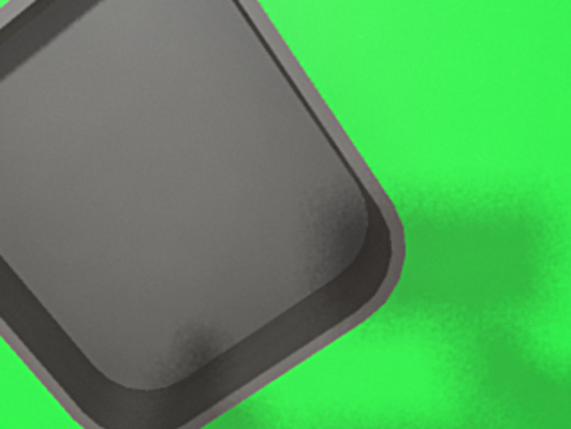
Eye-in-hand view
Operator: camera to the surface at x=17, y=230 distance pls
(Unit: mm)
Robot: It's 384 mm away.
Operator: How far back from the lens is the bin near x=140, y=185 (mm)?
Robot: Around 385 mm.
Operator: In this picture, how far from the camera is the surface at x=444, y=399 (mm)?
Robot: Depth: 433 mm.
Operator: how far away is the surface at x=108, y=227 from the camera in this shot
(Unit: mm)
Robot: Around 388 mm.
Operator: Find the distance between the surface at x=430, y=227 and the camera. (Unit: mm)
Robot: 409 mm, roughly.
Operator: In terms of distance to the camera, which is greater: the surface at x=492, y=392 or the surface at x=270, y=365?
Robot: I'd go with the surface at x=492, y=392.
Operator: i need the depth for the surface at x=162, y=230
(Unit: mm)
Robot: About 392 mm from the camera.
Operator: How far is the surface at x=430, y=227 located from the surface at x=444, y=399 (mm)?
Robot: My estimate is 93 mm.
